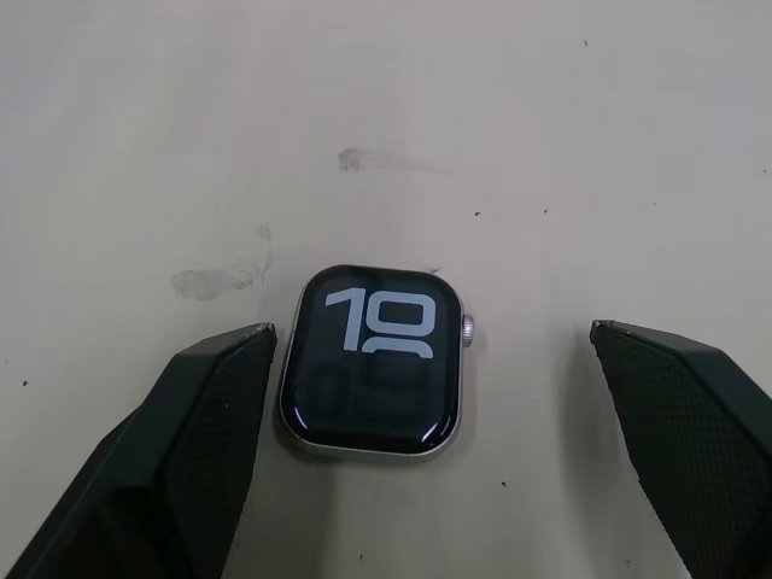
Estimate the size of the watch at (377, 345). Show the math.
True size ~ 3.8 cm
Edge pixels: (361, 457), (389, 270)
Size in the image = sqrt((389 - 361)**2 + (457 - 270)**2) = 189 px
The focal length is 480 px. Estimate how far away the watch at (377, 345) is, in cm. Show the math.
Depth = focal length * true size / size in the image = 480 * 3.8 / 189 = 9.7 cm
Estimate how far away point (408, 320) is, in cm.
9.7
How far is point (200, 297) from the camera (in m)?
0.11
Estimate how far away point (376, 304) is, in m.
0.10
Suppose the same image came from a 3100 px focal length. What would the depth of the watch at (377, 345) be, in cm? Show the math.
Depth = focal length * true size / size in the image = 3100 * 3.8 / 189 = 62.3 cm
